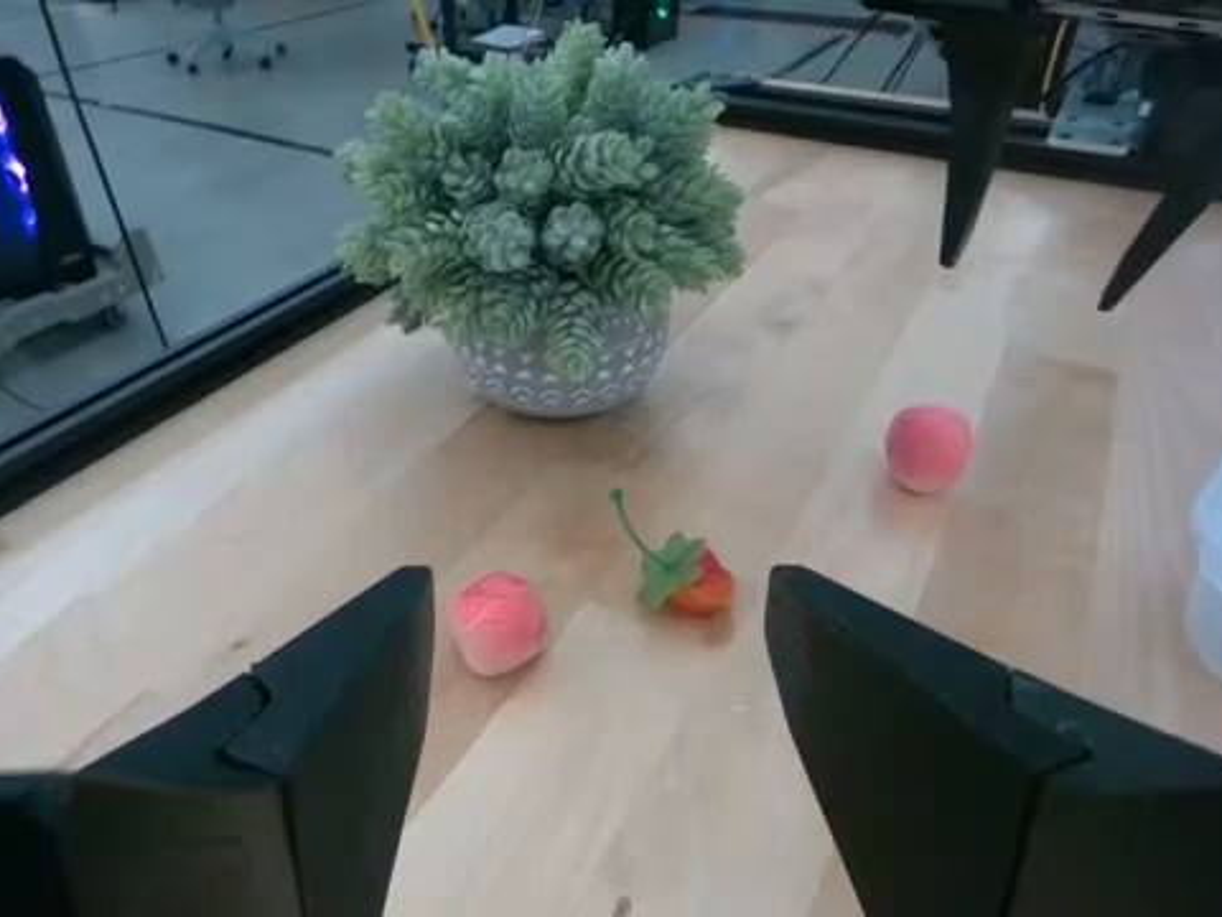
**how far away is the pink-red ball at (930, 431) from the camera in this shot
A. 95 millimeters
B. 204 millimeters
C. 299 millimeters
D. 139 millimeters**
C

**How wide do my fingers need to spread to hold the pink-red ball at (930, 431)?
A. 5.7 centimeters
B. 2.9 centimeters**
B

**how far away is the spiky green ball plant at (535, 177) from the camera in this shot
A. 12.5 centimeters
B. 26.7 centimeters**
B

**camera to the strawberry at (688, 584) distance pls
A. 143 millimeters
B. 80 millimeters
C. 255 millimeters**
C

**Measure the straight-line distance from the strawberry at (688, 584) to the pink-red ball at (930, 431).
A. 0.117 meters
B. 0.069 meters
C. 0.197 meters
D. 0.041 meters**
A

